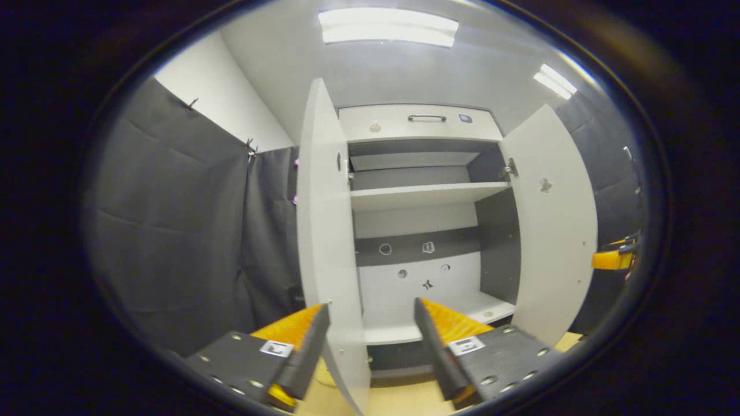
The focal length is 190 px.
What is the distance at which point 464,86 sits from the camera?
142.4cm

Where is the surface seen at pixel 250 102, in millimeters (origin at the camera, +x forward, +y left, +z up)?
(1427, 1338, 1385)

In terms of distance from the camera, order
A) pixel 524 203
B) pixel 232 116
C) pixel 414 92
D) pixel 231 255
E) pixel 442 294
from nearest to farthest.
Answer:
pixel 524 203 → pixel 442 294 → pixel 231 255 → pixel 232 116 → pixel 414 92

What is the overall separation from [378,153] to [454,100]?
2025mm

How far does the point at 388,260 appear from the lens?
1.952 feet

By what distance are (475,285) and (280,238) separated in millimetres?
965

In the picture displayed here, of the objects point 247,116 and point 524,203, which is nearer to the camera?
point 524,203

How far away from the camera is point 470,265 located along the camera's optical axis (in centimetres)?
59.1

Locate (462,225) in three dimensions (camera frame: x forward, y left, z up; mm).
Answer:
(616, -346, -65)

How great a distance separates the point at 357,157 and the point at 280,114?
2325mm

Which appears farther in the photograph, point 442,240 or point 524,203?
point 442,240

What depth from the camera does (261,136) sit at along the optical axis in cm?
169.7

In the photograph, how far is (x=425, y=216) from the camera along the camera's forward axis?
617 mm

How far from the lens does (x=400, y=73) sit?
141.1 cm

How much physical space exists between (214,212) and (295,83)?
183.7cm

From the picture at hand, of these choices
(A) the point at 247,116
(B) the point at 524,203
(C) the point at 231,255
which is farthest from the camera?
(A) the point at 247,116

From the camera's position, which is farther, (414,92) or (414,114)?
(414,92)

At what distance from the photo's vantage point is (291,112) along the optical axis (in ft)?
6.652

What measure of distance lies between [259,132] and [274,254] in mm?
1667

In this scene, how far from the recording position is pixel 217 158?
74.0 cm

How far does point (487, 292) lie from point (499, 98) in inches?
96.23

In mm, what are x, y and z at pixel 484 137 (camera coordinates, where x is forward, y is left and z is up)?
(402, -320, 227)

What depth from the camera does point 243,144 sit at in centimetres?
99.0
